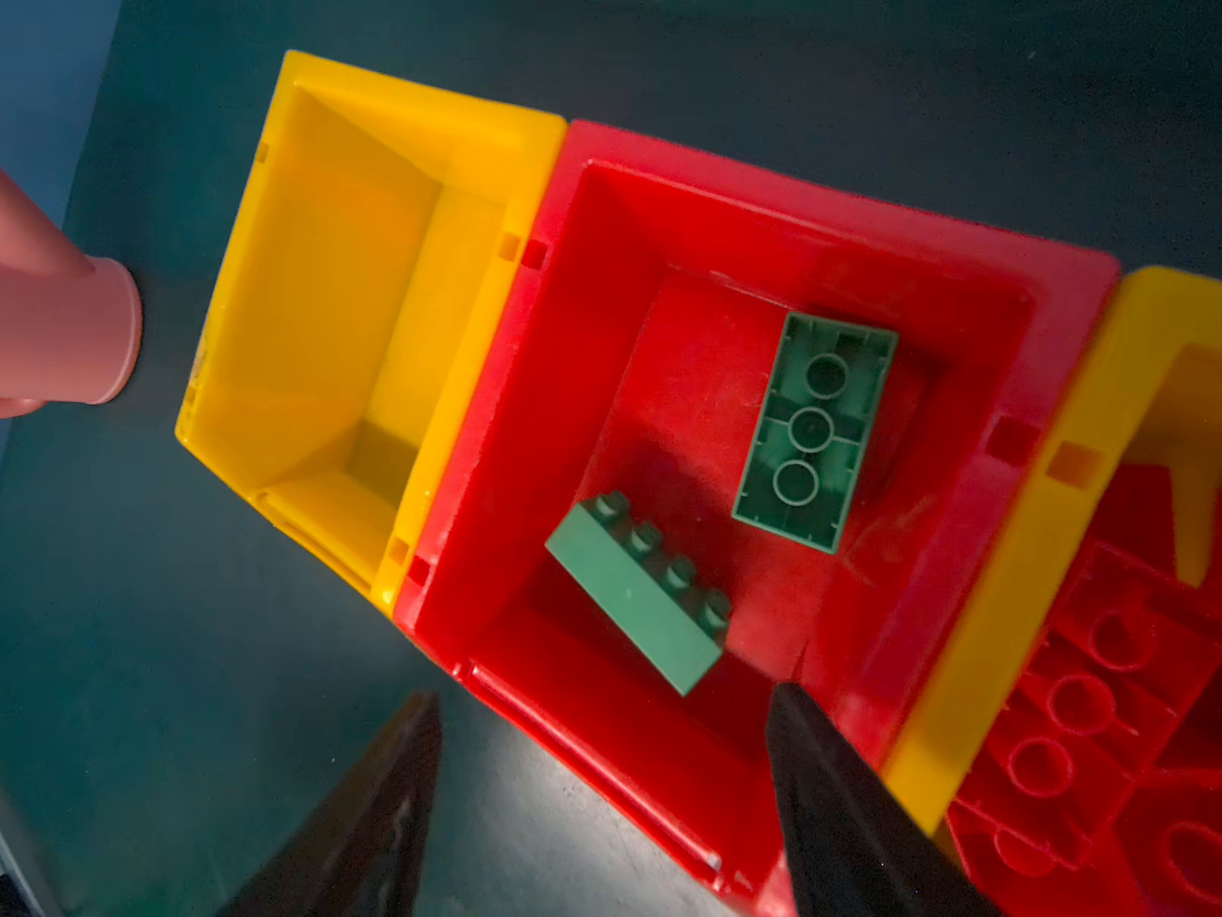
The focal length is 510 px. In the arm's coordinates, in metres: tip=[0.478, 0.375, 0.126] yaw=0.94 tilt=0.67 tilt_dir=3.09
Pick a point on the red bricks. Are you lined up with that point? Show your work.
Red bricks: at (1105, 698)
Where the gripper would land if lowered vertically: (688, 640)
Gap right in the image ≈ 0.092 m
Gap up in the image ≈ 0.003 m
Image right, in the arm's axes = (cos(yaw), sin(yaw)) = (cos(0.94), sin(0.94)) = (0.590, 0.808)
Image up, in the arm's axes = (-sin(yaw), cos(yaw)) = (-0.808, 0.590)
Move = gap right × image right + gap up × image up = 0.092 × (0.590, 0.808) + 0.003 × (-0.808, 0.590) = (0.052, 0.076) m
Target = tip + move = (0.478, 0.375) + (0.052, 0.076) = (0.530, 0.451) m
Distance to move = √(0.052² + 0.076²) = 0.092 m
Lined up (within 0.02 m)? 0.092 ≥ 0.02, so no
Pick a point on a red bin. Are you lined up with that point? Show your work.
Red bin: at (541, 398)
Where the gripper would land if lowered vertically: (688, 640)
Gap right in the image ≈ -0.043 m
Gap up in the image ≈ 0.070 m
Image right, in the arm's axes = (cos(yaw), sin(yaw)) = (cos(0.94), sin(0.94)) = (0.590, 0.808)
Image up, in the arm's axes = (-sin(yaw), cos(yaw)) = (-0.808, 0.590)
Move = gap right × image right + gap up × image up = -0.043 × (0.590, 0.808) + 0.070 × (-0.808, 0.590) = (-0.082, 0.007) m
Target = tip + move = (0.478, 0.375) + (-0.082, 0.007) = (0.396, 0.382) m
Distance to move = √((-0.082)² + 0.007²) = 0.082 m
Lined up (within 0.02 m)? 0.082 ≥ 0.02, so no
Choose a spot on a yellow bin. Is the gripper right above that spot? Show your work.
Yellow bin: at (1002, 635)
Where the gripper would land if lowered vertically: (688, 640)
Gap right in the image ≈ 0.069 m
Gap up in the image ≈ 0.017 m
Image right, in the arm's axes = (cos(yaw), sin(yaw)) = (cos(0.94), sin(0.94)) = (0.590, 0.808)
Image up, in the arm's axes = (-sin(yaw), cos(yaw)) = (-0.808, 0.590)
Move = gap right × image right + gap up × image up = 0.069 × (0.590, 0.808) + 0.017 × (-0.808, 0.590) = (0.027, 0.066) m
Target = tip + move = (0.478, 0.375) + (0.027, 0.066) = (0.505, 0.441) m
Distance to move = √(0.027² + 0.066²) = 0.071 m
Lined up (within 0.02 m)? 0.071 ≥ 0.02, so no
